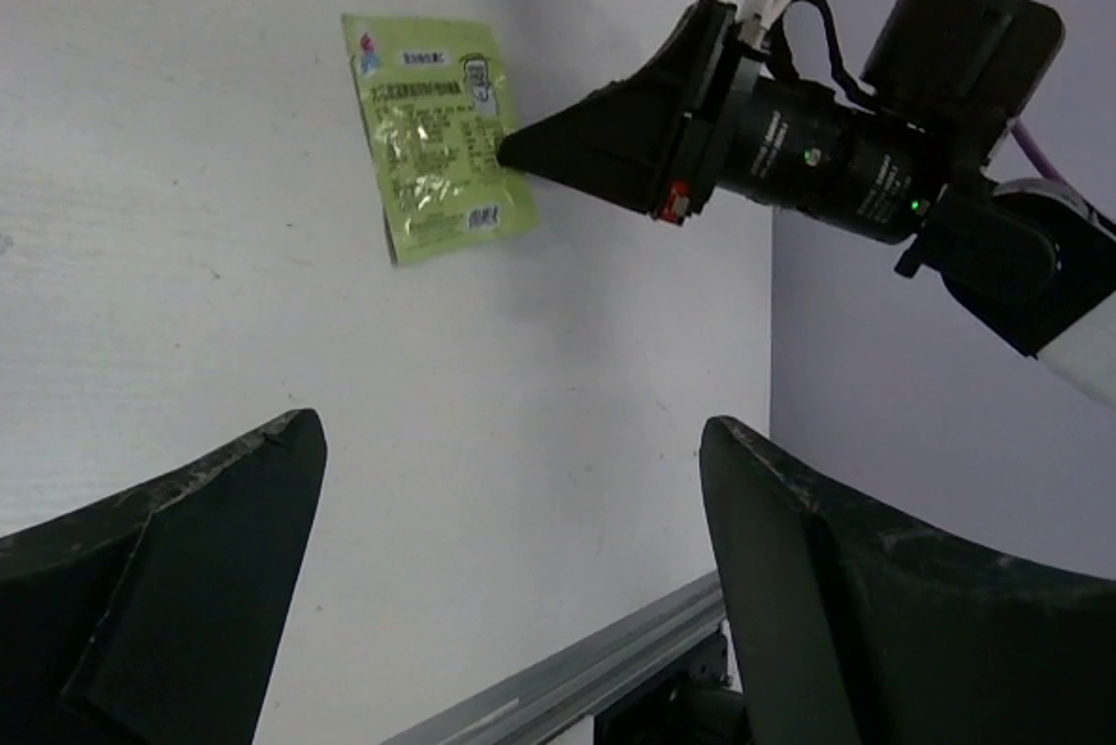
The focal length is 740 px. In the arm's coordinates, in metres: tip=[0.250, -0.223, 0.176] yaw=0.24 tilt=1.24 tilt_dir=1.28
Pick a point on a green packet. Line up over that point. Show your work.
Green packet: pixel (432, 93)
Going straight down, the gripper lands at: (119, 416)
Error right in the image ≈ 0.132 m
Error up in the image ≈ 0.149 m
Image right, in the arm's axes = (cos(yaw), sin(yaw)) = (cos(0.24), sin(0.24)) = (0.971, 0.238)
Image up, in the arm's axes = (-sin(yaw), cos(yaw)) = (-0.238, 0.971)
Move = error right * image right + error up * image up = 0.132 * (0.971, 0.238) + 0.149 * (-0.238, 0.971) = (0.093, 0.176) m
New position = tip + move = (0.250, -0.223) + (0.093, 0.176) = (0.343, -0.047) m
Distance to move = sqrt(0.093^2 + 0.176^2) = 0.199 m
Lined up before moving (within 0.02 m)? 0.199 >= 0.02, so no
